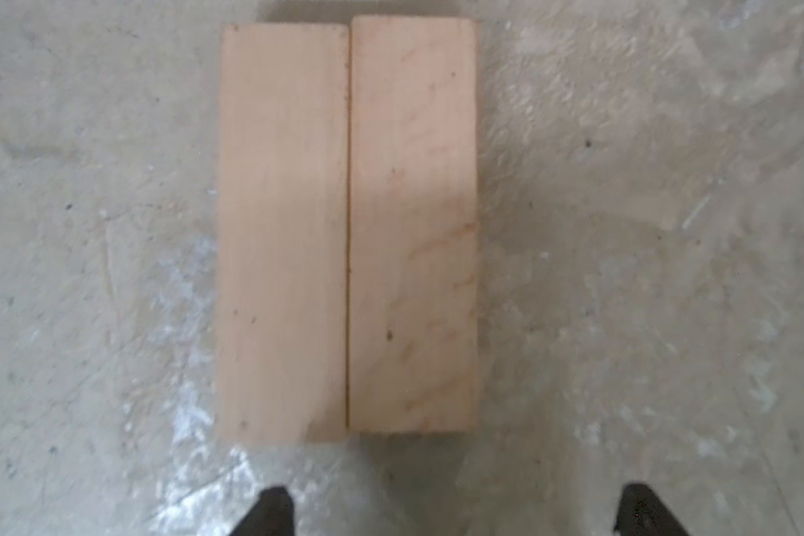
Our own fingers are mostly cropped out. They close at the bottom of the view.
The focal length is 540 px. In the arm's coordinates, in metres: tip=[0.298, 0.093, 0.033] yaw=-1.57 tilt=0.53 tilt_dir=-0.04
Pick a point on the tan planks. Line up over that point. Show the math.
Tan planks: at (348, 234)
Spot straight below the gripper: (444, 469)
Error right in the image ≈ -0.018 m
Error up in the image ≈ 0.047 m
Image right, in the arm's axes = (cos(yaw), sin(yaw)) = (cos(-1.57), sin(-1.57)) = (0.001, -1.000)
Image up, in the arm's axes = (-sin(yaw), cos(yaw)) = (1.000, 0.001)
Move = error right × image right + error up × image up = -0.018 × (0.001, -1.000) + 0.047 × (1.000, 0.001) = (0.047, 0.018) m
Goal = tip + move = (0.298, 0.093) + (0.047, 0.018) = (0.345, 0.111) m
Distance to move = √(0.047² + 0.018²) = 0.050 m
Lined up before moving (within 0.02 m)? 0.050 ≥ 0.02, so no
